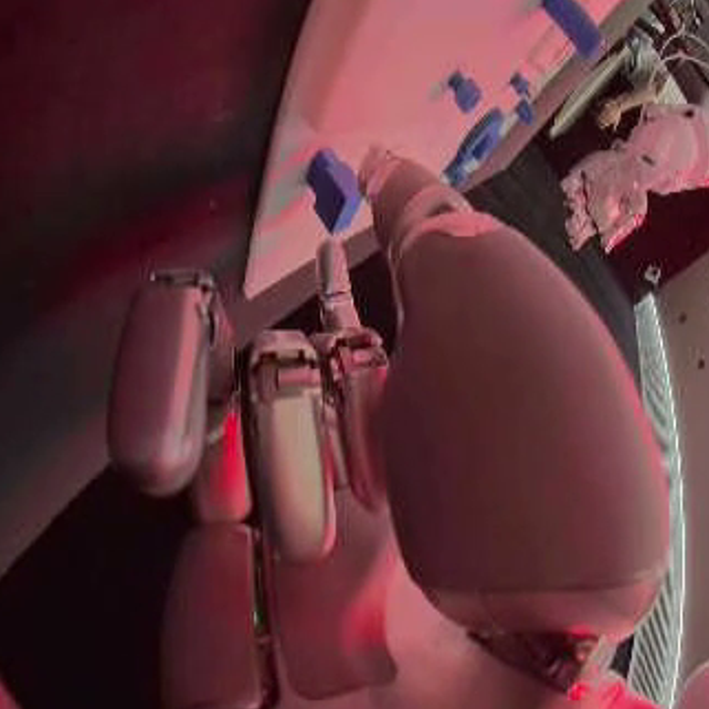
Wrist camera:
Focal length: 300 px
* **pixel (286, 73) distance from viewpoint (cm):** 8
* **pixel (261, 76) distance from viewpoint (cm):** 8
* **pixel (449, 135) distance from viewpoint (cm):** 20
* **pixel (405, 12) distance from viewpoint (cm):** 6
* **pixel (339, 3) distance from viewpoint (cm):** 6
